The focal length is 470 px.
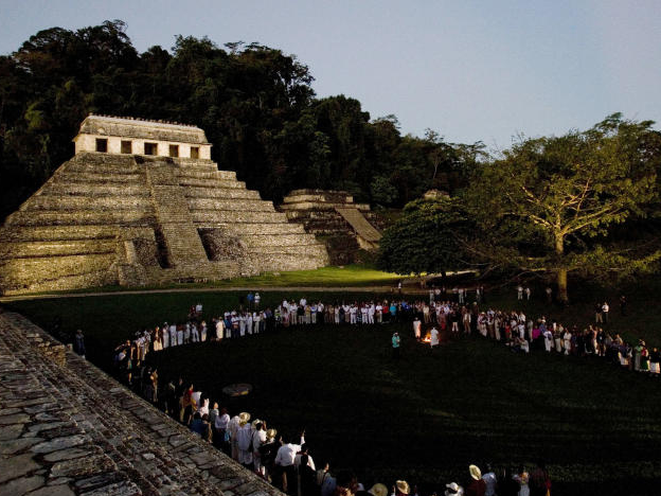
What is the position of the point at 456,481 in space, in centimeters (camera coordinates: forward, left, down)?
(816, -217, 395)

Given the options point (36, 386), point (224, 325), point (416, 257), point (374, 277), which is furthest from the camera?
point (374, 277)

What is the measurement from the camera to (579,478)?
802cm

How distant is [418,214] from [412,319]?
843 cm

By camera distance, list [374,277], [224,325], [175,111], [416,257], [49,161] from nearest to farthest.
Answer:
[224,325] → [416,257] → [374,277] → [49,161] → [175,111]

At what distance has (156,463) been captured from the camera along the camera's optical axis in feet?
23.9

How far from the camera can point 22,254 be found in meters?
28.2

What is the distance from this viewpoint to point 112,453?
5.63 metres

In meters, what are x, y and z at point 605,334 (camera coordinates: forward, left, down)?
(14.97, -9.14, 2.88)

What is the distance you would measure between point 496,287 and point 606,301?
702 centimetres

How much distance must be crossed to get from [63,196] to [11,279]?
6.56m

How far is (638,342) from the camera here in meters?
14.4

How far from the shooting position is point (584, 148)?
20.4 metres

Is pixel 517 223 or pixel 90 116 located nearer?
pixel 517 223

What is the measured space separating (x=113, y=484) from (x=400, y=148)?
196 ft

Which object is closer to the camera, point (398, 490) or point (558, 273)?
point (398, 490)

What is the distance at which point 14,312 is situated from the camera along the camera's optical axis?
68.5 ft

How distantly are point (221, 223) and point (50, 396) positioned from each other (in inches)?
1186

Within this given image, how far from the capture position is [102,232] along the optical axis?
1231 inches

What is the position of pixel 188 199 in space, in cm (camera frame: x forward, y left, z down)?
(3592, 1013, -361)

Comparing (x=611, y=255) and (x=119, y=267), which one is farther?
(x=119, y=267)

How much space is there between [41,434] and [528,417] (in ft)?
30.4

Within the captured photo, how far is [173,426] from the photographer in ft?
32.2
